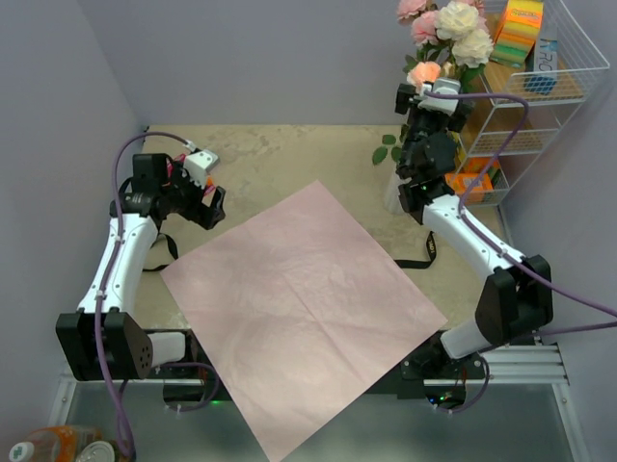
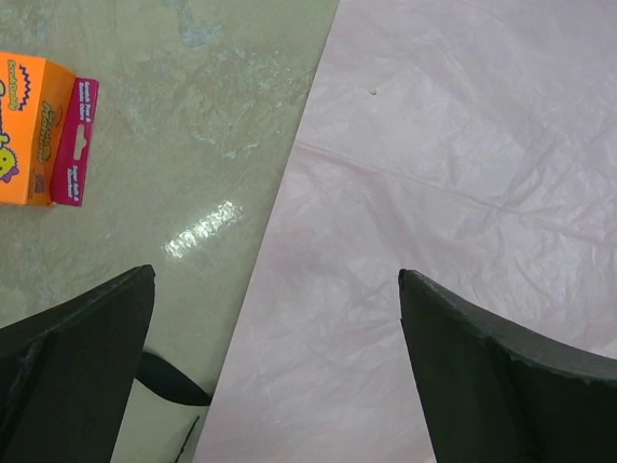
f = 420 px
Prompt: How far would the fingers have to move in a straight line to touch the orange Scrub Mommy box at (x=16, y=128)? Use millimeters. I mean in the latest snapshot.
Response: 244

